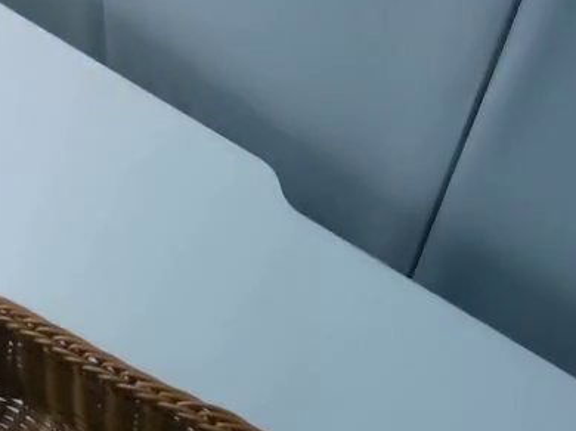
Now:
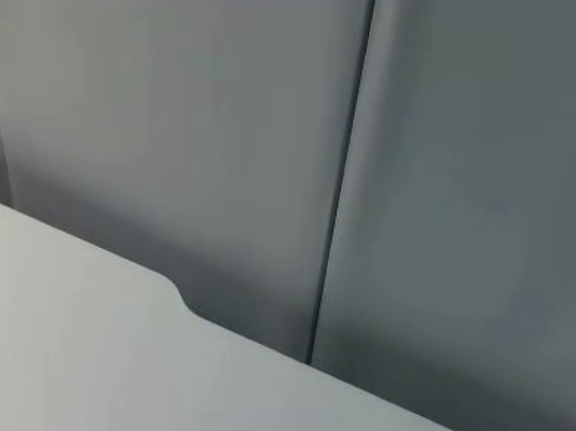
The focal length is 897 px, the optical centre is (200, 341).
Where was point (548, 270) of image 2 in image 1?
out of view
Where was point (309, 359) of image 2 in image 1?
[412, 273]
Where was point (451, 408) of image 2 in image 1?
[570, 347]
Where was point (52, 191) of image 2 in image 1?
[151, 50]
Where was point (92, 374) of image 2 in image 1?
[175, 264]
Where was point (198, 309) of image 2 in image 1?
[298, 202]
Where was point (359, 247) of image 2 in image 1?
[499, 153]
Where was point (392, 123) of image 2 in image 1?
[571, 8]
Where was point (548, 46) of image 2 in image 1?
out of view
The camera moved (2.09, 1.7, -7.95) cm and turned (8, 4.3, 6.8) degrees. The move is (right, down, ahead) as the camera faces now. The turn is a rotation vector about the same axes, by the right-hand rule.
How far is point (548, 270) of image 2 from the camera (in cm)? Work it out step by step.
Same point in image 1: out of view, so can't triangulate
Estimated depth ≈ 71.0 cm
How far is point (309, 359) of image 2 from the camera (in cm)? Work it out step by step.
Same point in image 1: (412, 273)
Lens distortion: small
With the camera's turn undone = (412, 273) rotated by (-8, -4.3, -6.8) degrees = (340, 378)
Disparity in x = 340 − 309 = 31 px
Pixels from centre = 340 − 200 = 140 px
Depth = (focal length × move right − pixels from centre × move ahead) / disparity = (897 × 2.09 − 140 × (-7.95)) / 31 = (1874.73 − (-1113)) / 31 = 2987.73 / 31 = 96.4 cm
